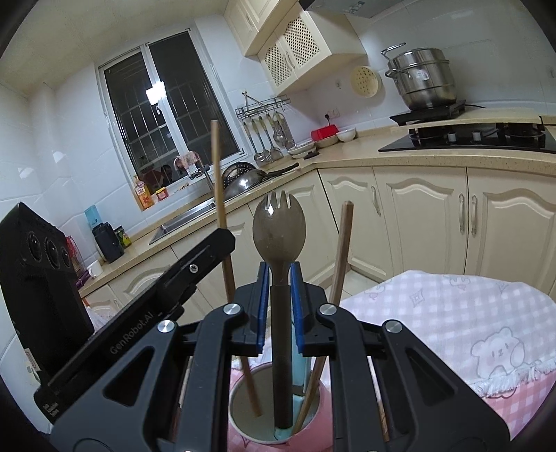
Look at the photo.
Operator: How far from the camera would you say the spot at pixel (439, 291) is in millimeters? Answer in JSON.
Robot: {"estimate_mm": 234}
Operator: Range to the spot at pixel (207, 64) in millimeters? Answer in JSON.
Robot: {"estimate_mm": 1349}
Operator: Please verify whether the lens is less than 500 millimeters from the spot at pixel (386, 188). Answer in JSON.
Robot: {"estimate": false}
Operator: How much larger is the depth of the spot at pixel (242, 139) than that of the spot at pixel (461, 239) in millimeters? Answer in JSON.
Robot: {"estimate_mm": 1039}
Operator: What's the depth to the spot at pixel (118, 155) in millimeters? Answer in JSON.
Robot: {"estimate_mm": 1168}
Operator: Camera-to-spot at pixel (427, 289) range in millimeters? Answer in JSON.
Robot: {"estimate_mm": 251}
